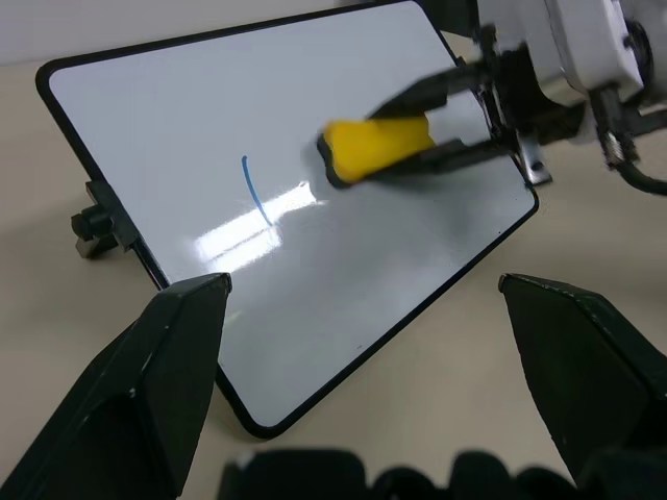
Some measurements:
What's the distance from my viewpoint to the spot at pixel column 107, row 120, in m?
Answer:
0.186 m
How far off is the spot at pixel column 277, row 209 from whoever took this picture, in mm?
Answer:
213 mm
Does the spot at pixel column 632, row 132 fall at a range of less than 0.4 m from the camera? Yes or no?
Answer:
yes
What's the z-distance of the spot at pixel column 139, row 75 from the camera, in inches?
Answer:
7.8 in
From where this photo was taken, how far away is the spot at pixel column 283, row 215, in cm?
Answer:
21.4 cm
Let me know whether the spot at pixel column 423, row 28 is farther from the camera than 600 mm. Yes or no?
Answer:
no
